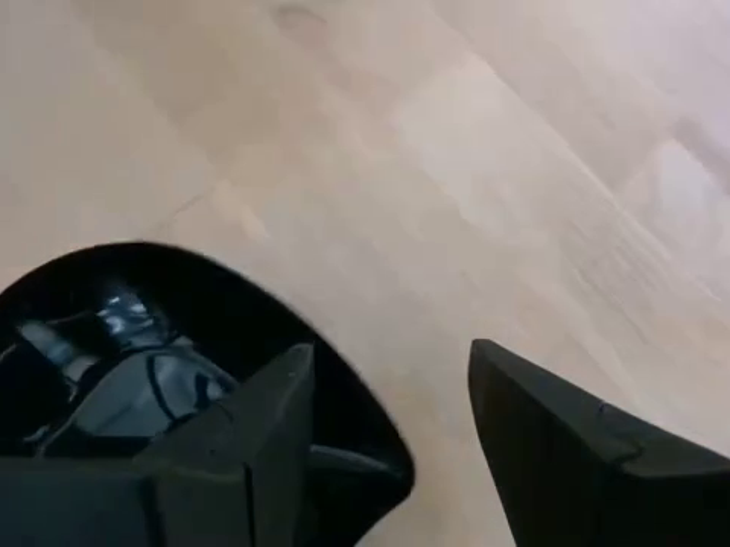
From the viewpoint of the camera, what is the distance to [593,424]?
0.224ft

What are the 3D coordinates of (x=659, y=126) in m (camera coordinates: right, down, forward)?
(0.101, -0.051, 0.174)

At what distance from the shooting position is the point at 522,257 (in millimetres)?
151

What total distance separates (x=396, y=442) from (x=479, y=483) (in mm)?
25

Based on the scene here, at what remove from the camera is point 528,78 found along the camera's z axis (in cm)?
17.1

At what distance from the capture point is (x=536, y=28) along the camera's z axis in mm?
177

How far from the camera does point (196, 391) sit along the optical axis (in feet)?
0.405

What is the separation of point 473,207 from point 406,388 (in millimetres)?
59

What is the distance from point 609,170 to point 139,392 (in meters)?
0.157

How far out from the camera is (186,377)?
4.87 inches

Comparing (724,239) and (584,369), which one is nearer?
(584,369)

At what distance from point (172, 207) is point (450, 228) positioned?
0.266 feet

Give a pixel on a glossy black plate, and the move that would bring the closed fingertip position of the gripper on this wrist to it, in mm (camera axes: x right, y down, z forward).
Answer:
(125, 359), offset (-66, 3, 13)

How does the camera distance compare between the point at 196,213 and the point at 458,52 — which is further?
the point at 458,52

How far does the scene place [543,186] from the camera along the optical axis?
0.524 feet

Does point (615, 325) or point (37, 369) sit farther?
point (615, 325)

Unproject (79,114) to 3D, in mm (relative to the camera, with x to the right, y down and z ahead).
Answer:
(-83, -46, 140)

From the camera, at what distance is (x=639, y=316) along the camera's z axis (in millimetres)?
153
